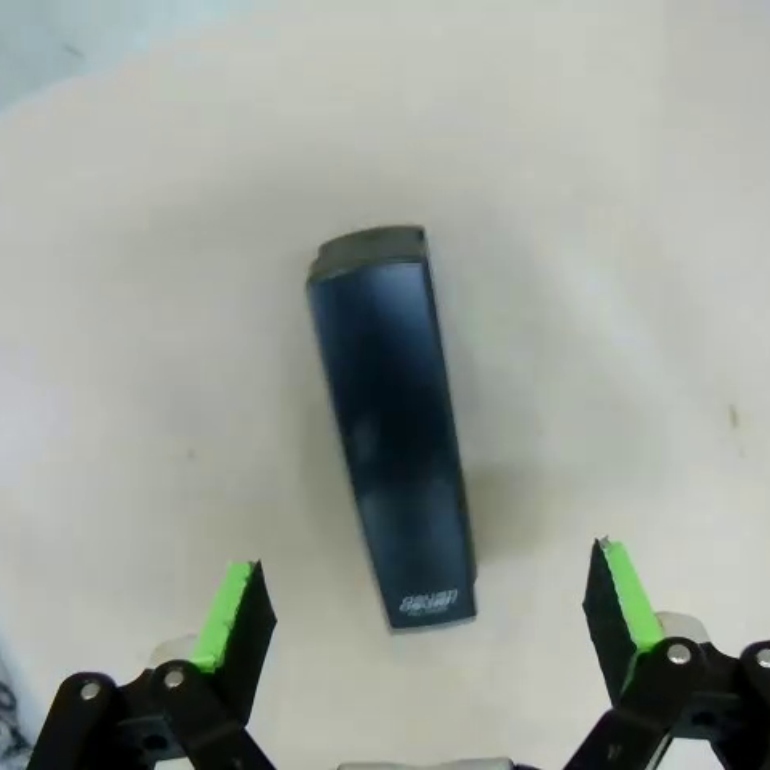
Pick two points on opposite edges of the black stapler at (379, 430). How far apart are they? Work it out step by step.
Physical size ~ 2.7 cm
Edges: (340, 437), (452, 419)
Size in pixels = sqrt((452 - 340)**2 + (437 - 419)**2) = 113 px
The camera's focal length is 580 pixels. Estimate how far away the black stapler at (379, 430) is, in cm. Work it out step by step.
Depth = focal length * physical size / size in pixels = 580 * 2.7 / 113 = 13.9 cm
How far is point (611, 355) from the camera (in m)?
0.182
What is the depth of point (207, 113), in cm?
17.2
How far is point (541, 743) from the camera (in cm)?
21.5
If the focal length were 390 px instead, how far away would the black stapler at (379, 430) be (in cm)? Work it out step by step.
Depth = focal length * physical size / size in pixels = 390 * 2.7 / 113 = 9.3 cm
